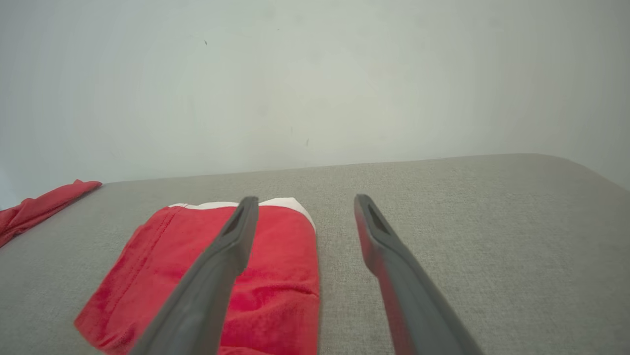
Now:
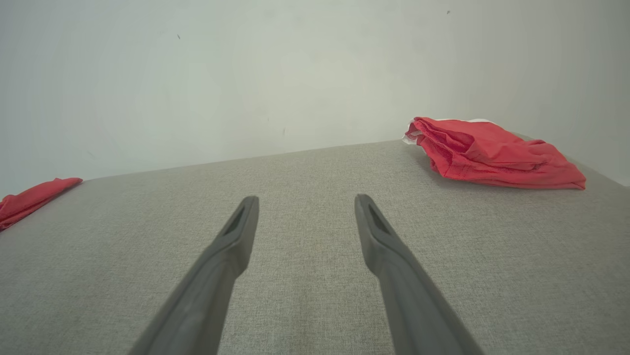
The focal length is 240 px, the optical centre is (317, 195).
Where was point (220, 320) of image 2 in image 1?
on the gripper
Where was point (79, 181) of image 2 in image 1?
[99, 185]
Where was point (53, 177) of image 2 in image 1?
[73, 179]
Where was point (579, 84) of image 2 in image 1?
[626, 107]
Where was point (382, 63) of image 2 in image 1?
[415, 76]
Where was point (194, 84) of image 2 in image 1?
[218, 90]
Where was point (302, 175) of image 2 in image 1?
[328, 196]
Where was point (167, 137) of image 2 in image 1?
[188, 142]
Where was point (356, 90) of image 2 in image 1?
[385, 104]
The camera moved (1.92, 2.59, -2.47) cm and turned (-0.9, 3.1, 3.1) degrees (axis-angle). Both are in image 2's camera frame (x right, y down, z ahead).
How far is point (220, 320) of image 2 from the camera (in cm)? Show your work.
Same point in image 1: it moves with the camera, so can't triangulate
Depth by eye ≈ 6.9 cm
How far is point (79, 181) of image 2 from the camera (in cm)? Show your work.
Same point in image 1: (99, 185)
Lens distortion: too large to triangulate
Depth by eye ≈ 51.8 cm
